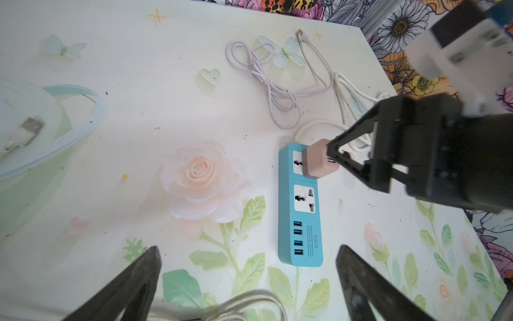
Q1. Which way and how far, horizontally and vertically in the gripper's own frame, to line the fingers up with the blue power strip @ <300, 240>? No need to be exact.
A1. right: 0.06 m, down: 0.11 m

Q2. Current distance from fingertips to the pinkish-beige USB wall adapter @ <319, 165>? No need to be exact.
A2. approx. 0.17 m

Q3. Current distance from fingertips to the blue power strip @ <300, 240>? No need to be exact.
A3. approx. 0.16 m

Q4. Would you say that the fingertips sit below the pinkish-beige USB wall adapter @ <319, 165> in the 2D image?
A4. yes

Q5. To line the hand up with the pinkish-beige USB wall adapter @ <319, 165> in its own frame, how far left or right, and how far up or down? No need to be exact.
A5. right: 0.09 m, down: 0.03 m

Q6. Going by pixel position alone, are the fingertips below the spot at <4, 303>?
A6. no

